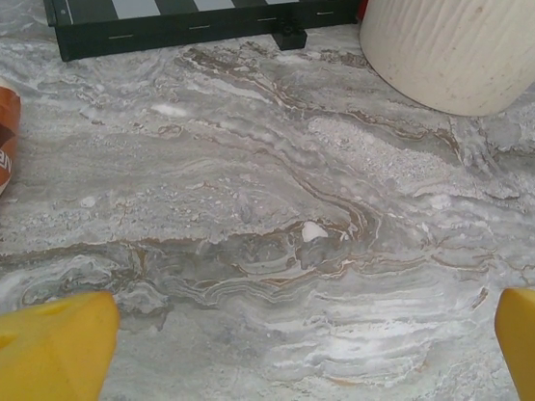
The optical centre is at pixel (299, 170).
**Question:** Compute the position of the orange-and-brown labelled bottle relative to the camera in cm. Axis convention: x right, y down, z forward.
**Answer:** -21.6, -5.3, 27.2

